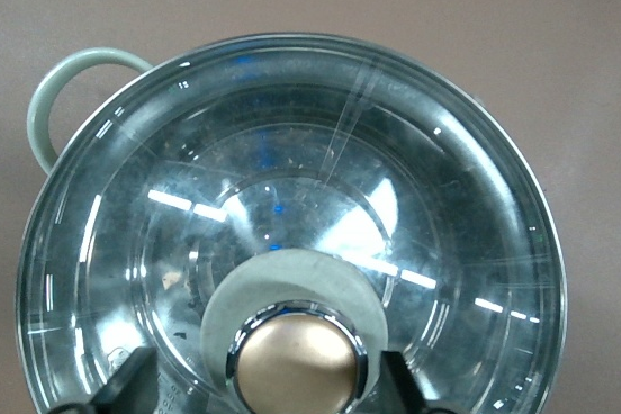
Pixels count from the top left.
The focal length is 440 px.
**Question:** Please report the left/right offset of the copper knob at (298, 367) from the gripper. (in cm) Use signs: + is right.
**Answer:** 1.1

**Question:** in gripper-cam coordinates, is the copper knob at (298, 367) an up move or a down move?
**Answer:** up

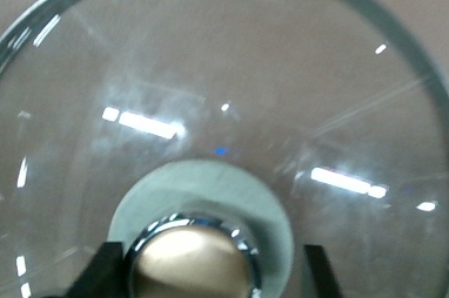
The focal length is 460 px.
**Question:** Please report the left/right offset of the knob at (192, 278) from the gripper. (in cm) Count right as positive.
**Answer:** -0.6

